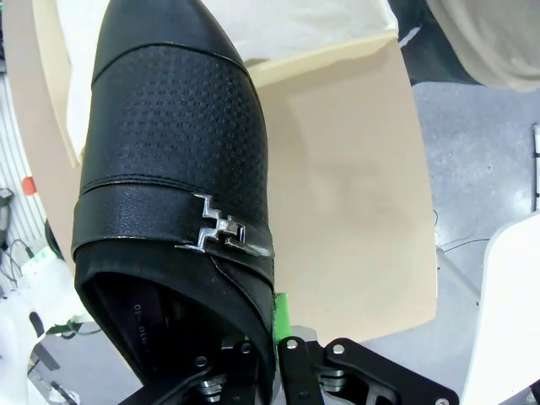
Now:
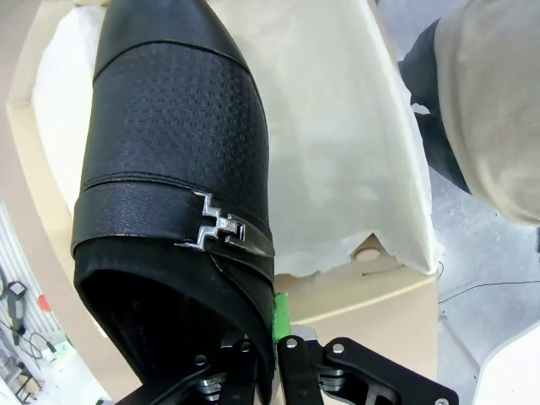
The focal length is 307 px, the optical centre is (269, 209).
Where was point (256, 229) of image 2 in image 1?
on the gripper
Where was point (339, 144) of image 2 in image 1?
out of view
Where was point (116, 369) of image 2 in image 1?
hidden
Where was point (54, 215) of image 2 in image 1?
[56, 62]
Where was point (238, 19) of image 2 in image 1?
out of view
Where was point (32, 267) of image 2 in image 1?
[23, 134]
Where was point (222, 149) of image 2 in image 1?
moved
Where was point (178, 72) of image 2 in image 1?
moved
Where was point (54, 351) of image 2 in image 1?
[32, 256]
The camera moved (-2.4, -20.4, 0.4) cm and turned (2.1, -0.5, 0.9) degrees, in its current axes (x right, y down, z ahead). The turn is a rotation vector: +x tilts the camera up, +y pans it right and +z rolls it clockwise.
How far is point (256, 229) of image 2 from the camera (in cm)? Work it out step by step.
Match in image 1: it moves with the camera, so can't triangulate
Depth by eye ≈ 11.3 cm
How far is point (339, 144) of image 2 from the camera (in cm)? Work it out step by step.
Match in image 1: out of view, so can't triangulate
Depth by eye ≈ 32.0 cm
